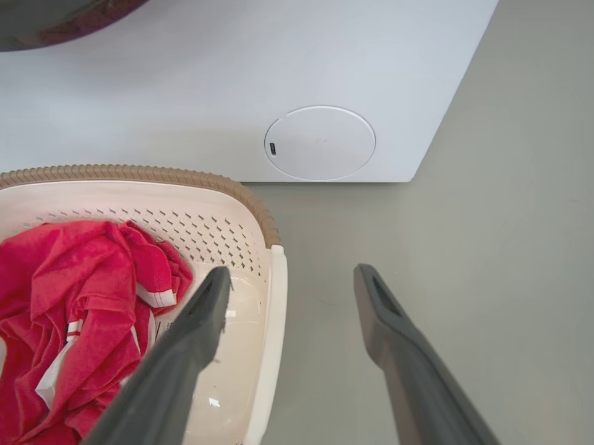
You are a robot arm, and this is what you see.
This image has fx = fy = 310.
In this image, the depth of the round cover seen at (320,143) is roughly 0.27 meters.
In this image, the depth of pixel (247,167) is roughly 0.30 meters.
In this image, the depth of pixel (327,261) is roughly 0.34 meters.
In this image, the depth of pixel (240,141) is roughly 0.27 meters.
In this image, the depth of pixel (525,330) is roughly 0.30 meters.
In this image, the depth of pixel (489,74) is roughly 0.43 meters.
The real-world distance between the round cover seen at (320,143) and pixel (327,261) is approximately 0.14 meters.
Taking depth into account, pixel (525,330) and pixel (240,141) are 0.33 meters apart.
